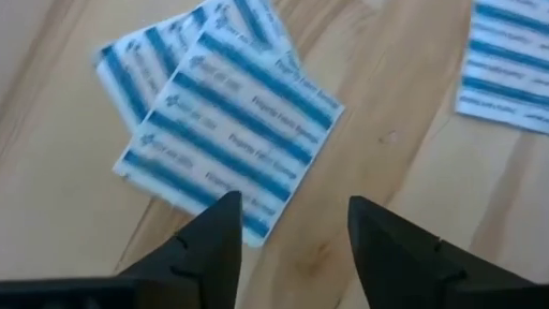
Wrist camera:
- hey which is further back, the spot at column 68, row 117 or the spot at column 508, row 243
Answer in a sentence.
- In this photo, of the spot at column 68, row 117 and the spot at column 508, row 243, the more distant one is the spot at column 508, row 243.
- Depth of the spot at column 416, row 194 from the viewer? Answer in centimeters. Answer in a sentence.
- The spot at column 416, row 194 is at a depth of 14.6cm.
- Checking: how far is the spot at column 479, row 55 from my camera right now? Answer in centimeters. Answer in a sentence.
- Looking through the camera, the spot at column 479, row 55 is about 14.9cm away.
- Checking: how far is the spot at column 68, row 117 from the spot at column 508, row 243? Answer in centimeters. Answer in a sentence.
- distance from the spot at column 68, row 117 to the spot at column 508, row 243 is roughly 18.9cm
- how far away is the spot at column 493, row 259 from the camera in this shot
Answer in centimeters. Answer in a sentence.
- The scene depth at the spot at column 493, row 259 is 15.8cm.
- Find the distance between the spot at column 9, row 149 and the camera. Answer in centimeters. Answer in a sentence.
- The estimated depth of the spot at column 9, row 149 from the camera is 10.9cm.
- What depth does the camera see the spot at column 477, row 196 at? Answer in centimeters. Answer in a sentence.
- The spot at column 477, row 196 has a depth from the camera of 15.4cm.
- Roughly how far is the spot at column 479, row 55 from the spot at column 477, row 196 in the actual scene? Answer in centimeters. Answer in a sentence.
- The actual distance between the spot at column 479, row 55 and the spot at column 477, row 196 is close to 6.1cm.
